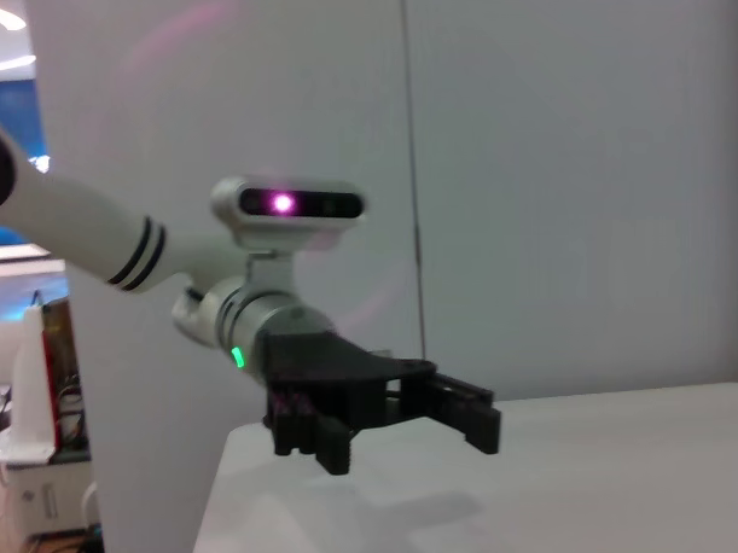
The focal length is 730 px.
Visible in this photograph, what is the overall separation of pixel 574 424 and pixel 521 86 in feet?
1.183

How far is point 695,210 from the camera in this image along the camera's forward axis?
823 millimetres

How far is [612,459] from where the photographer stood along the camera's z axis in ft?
2.199

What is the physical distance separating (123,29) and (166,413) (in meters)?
0.408

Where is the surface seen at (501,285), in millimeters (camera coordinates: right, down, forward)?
(150, 10, 822)

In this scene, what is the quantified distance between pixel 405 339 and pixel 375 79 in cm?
28.6

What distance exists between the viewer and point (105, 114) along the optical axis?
2.470 ft

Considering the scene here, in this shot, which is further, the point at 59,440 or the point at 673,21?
the point at 59,440

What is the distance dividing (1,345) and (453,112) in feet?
12.027

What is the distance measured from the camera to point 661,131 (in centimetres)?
80.2

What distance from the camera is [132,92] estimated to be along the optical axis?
75.1 centimetres

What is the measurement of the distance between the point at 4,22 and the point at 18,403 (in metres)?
2.442

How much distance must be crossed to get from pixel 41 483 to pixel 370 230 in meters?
1.663

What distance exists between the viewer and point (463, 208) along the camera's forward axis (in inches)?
31.53

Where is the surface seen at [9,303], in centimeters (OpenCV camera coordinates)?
(-208.1, 15.8, 428.0)

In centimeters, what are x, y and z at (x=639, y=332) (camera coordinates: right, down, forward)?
(31.1, 6.5, 84.5)

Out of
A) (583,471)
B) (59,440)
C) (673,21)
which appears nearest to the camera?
(583,471)

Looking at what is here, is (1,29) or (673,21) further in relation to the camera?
(1,29)

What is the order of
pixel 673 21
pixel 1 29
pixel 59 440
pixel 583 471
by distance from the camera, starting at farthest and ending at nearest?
pixel 1 29
pixel 59 440
pixel 673 21
pixel 583 471

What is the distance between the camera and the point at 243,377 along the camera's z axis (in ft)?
2.676

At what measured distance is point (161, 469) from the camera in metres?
0.829

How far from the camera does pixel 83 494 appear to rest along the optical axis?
2059mm
